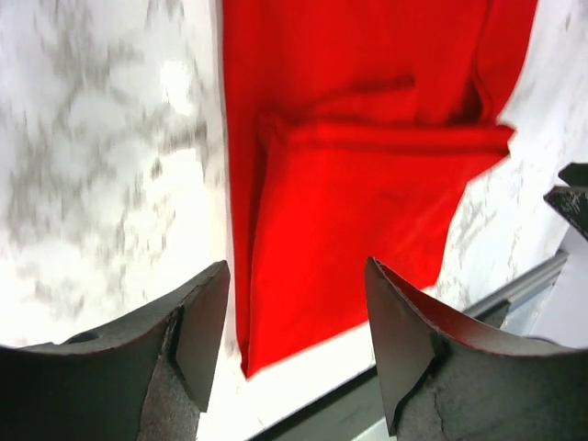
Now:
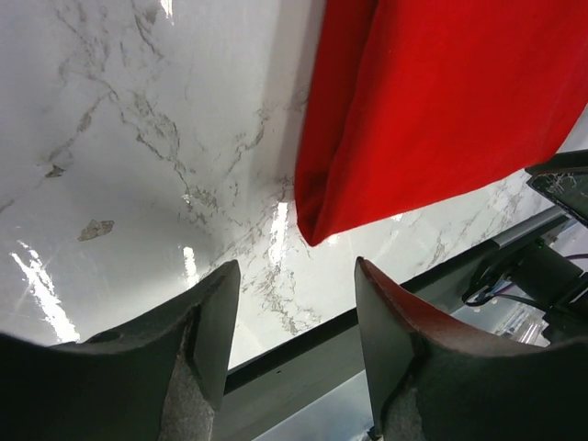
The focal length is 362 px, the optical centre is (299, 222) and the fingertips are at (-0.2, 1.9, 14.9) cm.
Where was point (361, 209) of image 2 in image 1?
[277, 346]
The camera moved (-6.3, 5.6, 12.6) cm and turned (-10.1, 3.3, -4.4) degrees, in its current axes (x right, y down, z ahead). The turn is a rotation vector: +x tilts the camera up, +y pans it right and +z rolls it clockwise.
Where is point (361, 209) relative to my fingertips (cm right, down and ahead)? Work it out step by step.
Same point in image 1: (277, 346)
Lens distortion: small
Corrected for the turn = (277, 346) rotated by (10.1, -3.3, 4.4) degrees = (251, 276)
Shift in x = 251 - 361 = -110 px
Pixels from centre = 251 - 299 = -48 px
Depth = (focal length * move right - pixels from centre * move ahead) / shift = (362 * (-6.3) - (-48) * 12.6) / (-110) = (-2280.6 - (-604.8)) / (-110) = -1675.8 / (-110) = 15.2 cm
Right of the camera = (x - centre x) * depth / focal length = (361 - 299) * 15.2 / 362 = 2.6 cm
Down from the camera = (y - centre y) * depth / focal length = (209 - 222) * 15.2 / 362 = -0.5 cm
From the fingertips = (right, down, depth) - fingertips = (2.6, -0.5, 15.2) - (-0.2, 1.9, 14.9) = (2.8, -2.4, 0.3) cm
Between the fingers? no
